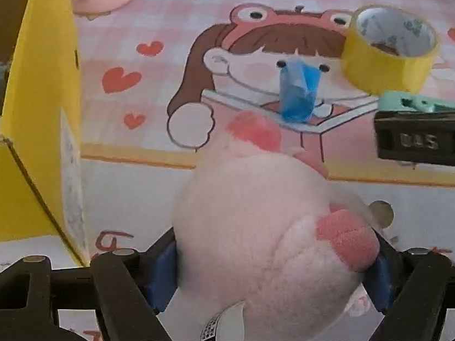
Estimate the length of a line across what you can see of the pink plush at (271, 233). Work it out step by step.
Physical span ≈ 5.5 cm
Edge pixels: (205, 309), (322, 176)
Apparent span = √((322 - 205)² + (309 - 176)²) = 177 px
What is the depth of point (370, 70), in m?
0.32
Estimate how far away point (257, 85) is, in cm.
32.7
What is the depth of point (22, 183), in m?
0.14
